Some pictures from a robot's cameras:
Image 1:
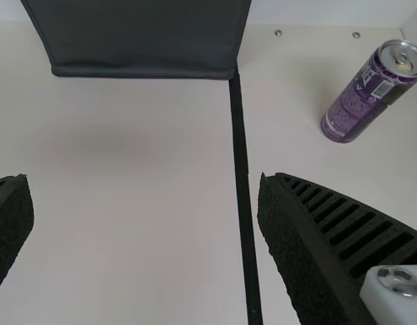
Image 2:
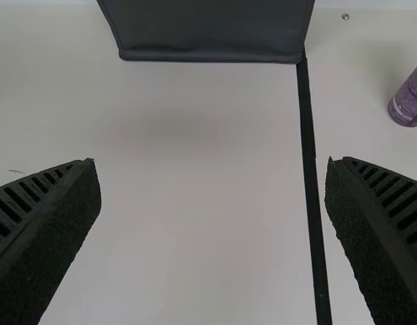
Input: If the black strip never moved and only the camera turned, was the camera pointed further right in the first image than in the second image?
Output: Yes.
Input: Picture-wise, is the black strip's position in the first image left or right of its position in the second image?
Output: Left.
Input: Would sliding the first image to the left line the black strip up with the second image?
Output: No.
